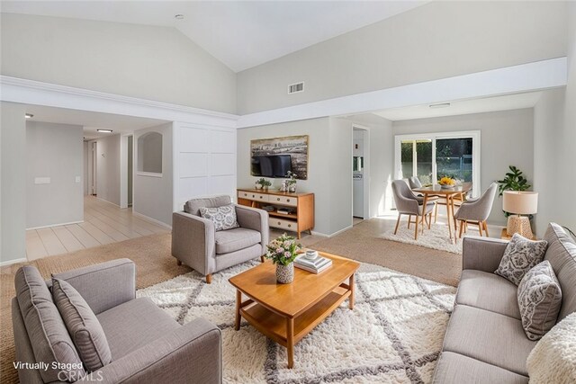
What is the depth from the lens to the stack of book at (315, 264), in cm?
242.4
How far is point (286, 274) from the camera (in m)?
2.152
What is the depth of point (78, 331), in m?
1.108
